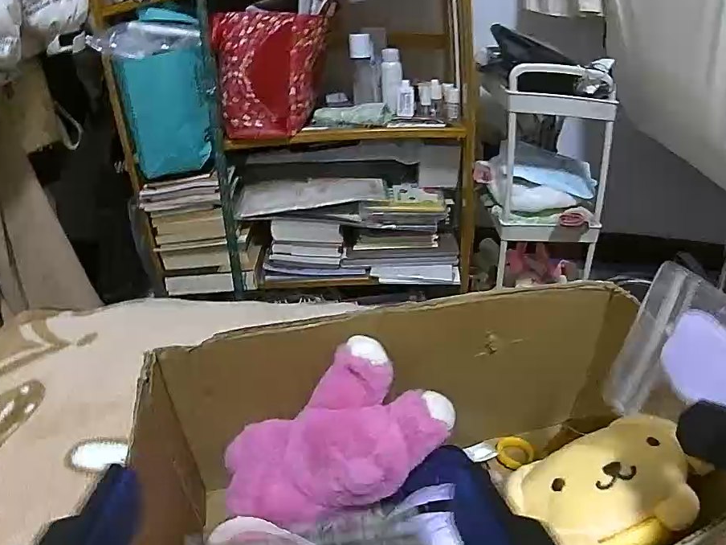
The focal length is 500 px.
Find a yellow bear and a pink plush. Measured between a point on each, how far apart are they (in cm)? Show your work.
Yellow bear: at (609, 474), depth ≈ 16.7 cm
Pink plush: at (336, 450), depth ≈ 20.5 cm
Difference in the image plane ≈ 11.1 cm
Depth difference = 20.5 − 16.7 = 3.8 cm
Distance = √(difference in the image plane² + depth difference²) = √(11.1² + 3.8²) = 11.7 cm
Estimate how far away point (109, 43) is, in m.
0.730
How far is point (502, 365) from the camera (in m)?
0.248
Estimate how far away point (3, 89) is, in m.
0.772
